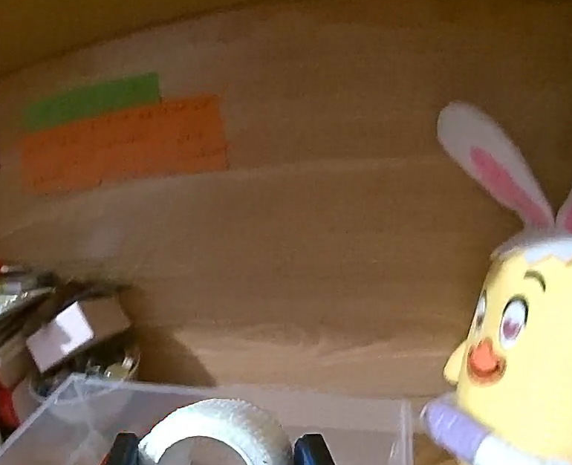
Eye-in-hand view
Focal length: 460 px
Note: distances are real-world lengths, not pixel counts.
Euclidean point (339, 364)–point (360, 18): 29.8cm
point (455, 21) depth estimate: 31.5cm
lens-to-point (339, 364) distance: 40.6cm
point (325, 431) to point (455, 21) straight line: 32.2cm
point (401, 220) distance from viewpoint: 36.6cm
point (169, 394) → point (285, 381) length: 14.3cm
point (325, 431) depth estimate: 29.3cm
